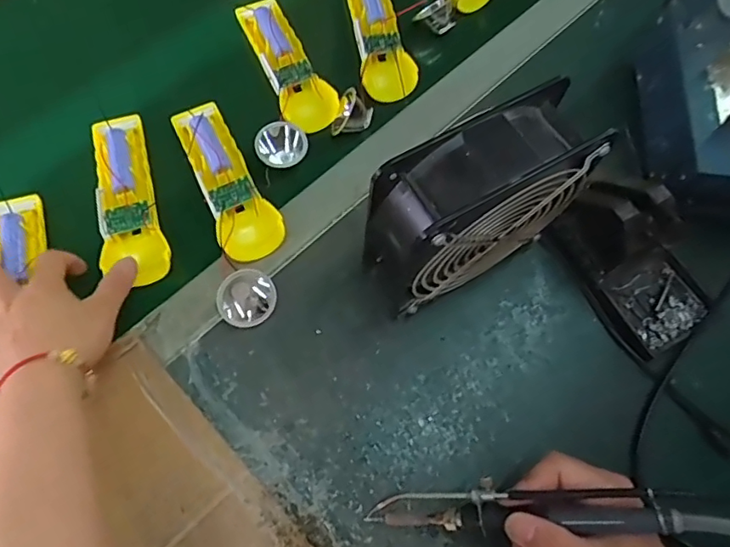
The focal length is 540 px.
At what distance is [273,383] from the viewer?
0.403 metres

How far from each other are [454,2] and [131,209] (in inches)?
13.55

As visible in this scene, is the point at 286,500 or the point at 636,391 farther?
the point at 636,391

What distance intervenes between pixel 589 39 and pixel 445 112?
0.155 metres

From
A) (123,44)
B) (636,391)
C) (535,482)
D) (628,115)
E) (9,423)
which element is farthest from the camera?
(123,44)

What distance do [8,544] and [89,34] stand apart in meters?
0.572

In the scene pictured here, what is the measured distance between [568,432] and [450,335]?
0.110 m

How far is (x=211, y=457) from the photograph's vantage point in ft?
1.230

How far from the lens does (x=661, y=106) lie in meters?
0.421

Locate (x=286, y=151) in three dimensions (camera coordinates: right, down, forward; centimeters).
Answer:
(-6.8, -10.6, 46.9)

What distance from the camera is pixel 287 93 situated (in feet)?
1.567

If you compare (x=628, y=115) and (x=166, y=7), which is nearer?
(x=628, y=115)

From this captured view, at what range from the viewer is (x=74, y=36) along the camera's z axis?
611 mm

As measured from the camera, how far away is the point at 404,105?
0.482 metres

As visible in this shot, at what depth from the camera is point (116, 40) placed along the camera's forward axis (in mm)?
638

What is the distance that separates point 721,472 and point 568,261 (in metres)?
0.181

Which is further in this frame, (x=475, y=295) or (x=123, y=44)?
(x=123, y=44)

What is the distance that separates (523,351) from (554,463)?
0.350 feet

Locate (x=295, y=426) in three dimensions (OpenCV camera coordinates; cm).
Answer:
(-5.0, 11.1, 39.1)

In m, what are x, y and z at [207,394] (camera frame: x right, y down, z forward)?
(-0.115, 0.089, 0.396)

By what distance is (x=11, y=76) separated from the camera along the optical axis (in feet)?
1.878

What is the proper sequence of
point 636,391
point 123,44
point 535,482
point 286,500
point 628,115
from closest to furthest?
point 535,482 → point 286,500 → point 636,391 → point 628,115 → point 123,44

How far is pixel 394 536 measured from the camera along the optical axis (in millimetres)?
364
